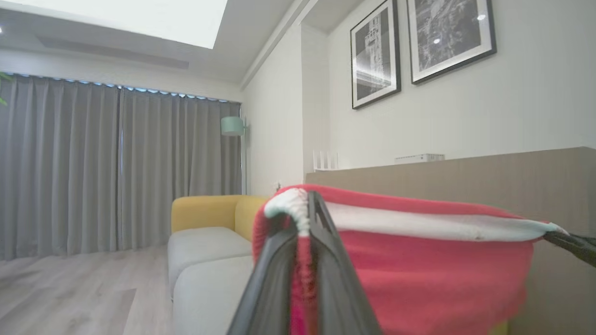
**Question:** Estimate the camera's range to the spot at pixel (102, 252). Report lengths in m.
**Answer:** Close to 2.694 m.

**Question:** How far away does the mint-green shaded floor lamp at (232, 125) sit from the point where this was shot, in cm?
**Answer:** Approximately 305.1 cm.

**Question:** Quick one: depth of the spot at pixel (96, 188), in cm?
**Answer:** 280.5 cm.

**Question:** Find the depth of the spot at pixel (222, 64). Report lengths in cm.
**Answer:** The spot at pixel (222, 64) sits about 316.4 cm away.

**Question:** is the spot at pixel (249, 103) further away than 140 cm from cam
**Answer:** yes

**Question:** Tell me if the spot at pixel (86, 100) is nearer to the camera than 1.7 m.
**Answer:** no

